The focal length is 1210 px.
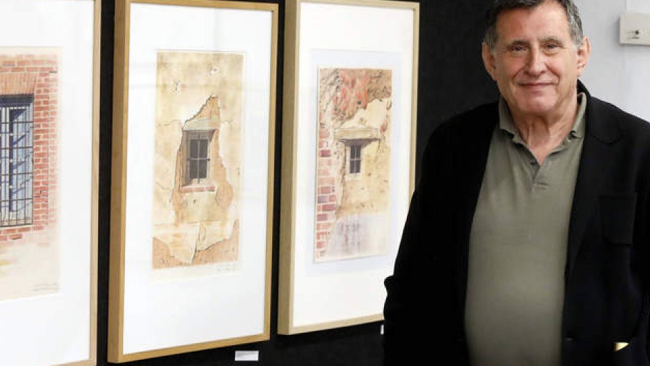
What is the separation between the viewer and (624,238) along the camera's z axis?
2718 millimetres

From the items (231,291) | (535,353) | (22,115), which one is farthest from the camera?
(231,291)

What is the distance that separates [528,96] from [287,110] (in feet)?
4.44

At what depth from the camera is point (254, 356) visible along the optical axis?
4009 millimetres

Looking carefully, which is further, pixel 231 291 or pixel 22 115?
pixel 231 291

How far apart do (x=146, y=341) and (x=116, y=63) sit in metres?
0.85

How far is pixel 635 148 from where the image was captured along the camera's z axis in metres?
2.77

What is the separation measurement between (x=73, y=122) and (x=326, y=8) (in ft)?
3.41

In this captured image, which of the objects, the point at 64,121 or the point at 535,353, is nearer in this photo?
the point at 535,353

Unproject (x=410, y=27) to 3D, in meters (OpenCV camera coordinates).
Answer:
(0.31, -0.56, 4.33)

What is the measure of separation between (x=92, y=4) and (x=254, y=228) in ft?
3.07

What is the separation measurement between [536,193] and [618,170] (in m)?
0.19

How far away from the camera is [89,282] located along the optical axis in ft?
11.4

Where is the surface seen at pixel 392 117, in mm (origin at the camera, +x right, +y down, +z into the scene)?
(240, -234, 4289)

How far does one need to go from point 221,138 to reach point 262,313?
61 centimetres

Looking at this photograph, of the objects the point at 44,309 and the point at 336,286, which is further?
the point at 336,286

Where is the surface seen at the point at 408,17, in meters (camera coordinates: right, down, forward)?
(0.30, -0.59, 4.33)

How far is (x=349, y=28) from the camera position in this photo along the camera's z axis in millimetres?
4111

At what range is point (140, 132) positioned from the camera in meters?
3.57

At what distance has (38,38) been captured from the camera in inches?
129

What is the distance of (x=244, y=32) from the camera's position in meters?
3.80

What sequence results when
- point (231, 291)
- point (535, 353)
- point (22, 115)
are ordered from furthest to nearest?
point (231, 291) → point (22, 115) → point (535, 353)

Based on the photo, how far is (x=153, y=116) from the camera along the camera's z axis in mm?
3591
